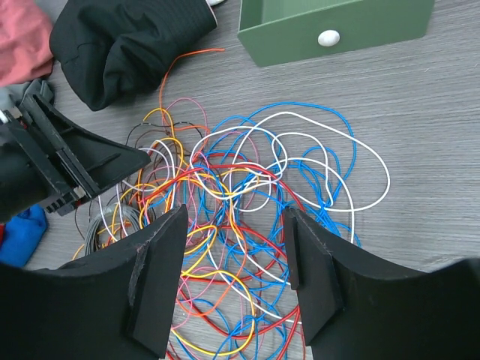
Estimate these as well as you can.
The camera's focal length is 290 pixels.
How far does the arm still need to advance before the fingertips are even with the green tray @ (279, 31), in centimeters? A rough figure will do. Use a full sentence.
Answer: The approach-axis offset between the TCP and the green tray @ (279, 31) is 23 cm.
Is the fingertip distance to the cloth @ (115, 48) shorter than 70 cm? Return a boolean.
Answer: True
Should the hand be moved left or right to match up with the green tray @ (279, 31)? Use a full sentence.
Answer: Aligning the TCP with the green tray @ (279, 31) requires a shift to the right.
